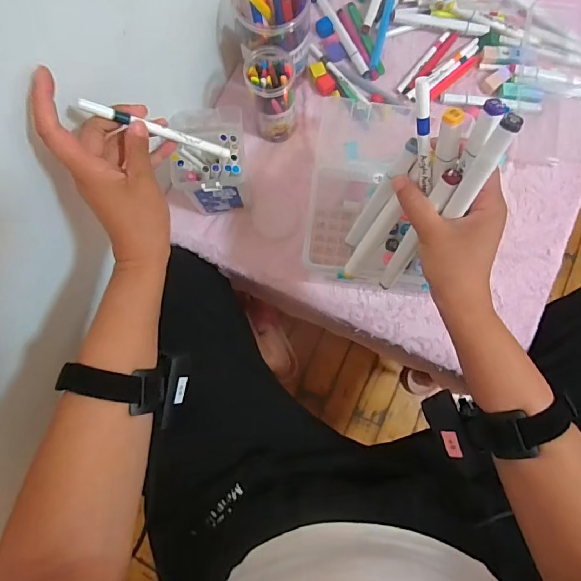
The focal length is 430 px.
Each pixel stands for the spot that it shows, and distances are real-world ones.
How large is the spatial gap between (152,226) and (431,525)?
401 mm

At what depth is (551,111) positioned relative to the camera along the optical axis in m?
0.608

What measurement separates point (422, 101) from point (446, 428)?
0.264 meters

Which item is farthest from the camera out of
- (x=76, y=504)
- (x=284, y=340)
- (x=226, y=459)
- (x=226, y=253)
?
(x=284, y=340)

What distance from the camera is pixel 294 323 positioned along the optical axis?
3.447ft

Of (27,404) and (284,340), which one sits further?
(284,340)

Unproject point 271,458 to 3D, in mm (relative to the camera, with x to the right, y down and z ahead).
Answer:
(-20, 181, 480)

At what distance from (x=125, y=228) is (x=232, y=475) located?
0.944 ft

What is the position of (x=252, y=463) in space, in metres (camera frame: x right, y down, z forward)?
(-0.041, 0.187, 0.482)

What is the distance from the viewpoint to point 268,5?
0.545 meters

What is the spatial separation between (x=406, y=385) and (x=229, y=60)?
2.596 feet

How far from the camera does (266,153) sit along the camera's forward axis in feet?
2.026

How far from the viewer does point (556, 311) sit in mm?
558

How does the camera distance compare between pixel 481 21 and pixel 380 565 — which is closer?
pixel 380 565

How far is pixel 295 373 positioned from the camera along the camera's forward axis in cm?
101.8

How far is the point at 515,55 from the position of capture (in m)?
0.599

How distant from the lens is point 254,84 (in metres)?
0.516

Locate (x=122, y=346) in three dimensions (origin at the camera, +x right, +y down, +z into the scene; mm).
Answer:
(-133, 43, 350)

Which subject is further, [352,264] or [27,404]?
[27,404]

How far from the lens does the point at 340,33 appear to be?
2.052 feet

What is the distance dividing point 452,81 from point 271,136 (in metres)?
0.286

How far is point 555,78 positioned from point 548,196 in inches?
7.26

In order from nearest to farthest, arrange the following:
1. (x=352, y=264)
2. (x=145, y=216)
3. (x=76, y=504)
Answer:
(x=76, y=504)
(x=145, y=216)
(x=352, y=264)
